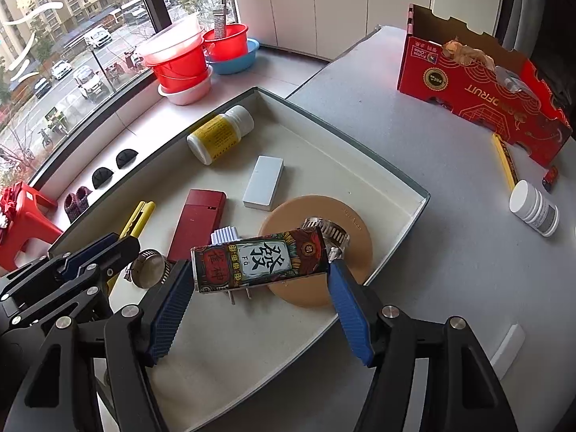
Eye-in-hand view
If the red case at (199, 218) were slid to the white bottle at (224, 131), which way would it move in the image, down or up? up
If the red case at (199, 218) had to go to where the white block at (266, 176) is, what would the move be in the camera's left/right, up/down and forward/back directions? Give it in inches. 2 inches right, then 1 inch up, then 1 inch forward
Looking at this image, is the white block at (266, 176) narrow enough for a gripper whose fingers open to 0.5 inches? no
